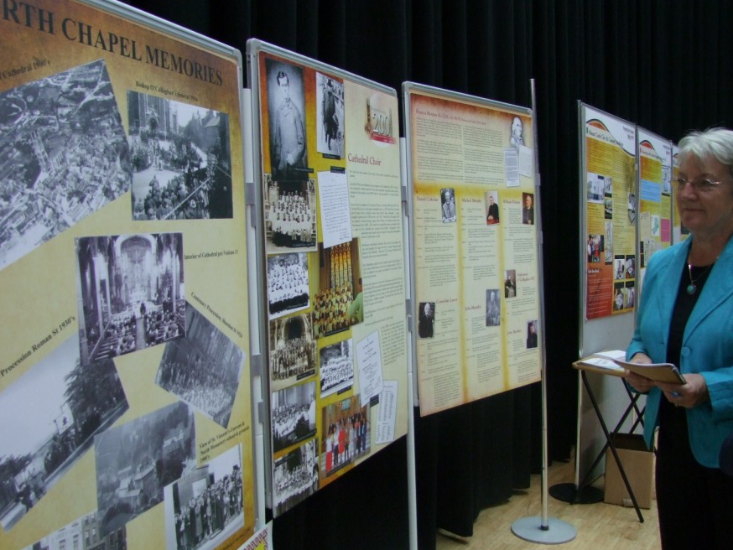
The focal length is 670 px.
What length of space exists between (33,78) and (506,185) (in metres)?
1.90

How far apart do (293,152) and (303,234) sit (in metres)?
0.20

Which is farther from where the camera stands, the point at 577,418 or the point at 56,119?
the point at 577,418

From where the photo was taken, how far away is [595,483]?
11.9 feet

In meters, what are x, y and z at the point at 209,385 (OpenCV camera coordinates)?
(-0.32, 0.23, 1.36)

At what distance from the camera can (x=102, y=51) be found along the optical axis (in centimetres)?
114

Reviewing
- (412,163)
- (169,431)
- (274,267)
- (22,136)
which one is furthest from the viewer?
(412,163)

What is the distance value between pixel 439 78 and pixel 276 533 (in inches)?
77.1

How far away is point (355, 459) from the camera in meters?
1.91

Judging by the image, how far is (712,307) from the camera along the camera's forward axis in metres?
1.64

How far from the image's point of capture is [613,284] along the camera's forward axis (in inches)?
137

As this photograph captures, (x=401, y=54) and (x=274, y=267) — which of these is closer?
(x=274, y=267)

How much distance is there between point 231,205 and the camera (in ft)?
4.72

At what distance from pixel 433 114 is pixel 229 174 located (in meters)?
1.04

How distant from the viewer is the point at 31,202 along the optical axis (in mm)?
1010

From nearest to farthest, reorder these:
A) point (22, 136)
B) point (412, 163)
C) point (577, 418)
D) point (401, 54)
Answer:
1. point (22, 136)
2. point (412, 163)
3. point (401, 54)
4. point (577, 418)

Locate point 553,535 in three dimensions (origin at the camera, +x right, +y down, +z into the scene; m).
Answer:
(0.84, 1.16, 2.99)

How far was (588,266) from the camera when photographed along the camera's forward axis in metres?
3.21

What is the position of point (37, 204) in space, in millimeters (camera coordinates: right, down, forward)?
(-505, -108, 1018)

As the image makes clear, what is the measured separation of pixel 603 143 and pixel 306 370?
2262mm

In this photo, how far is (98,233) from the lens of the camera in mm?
1117

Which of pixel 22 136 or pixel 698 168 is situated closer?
pixel 22 136

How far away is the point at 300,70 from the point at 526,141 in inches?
51.8
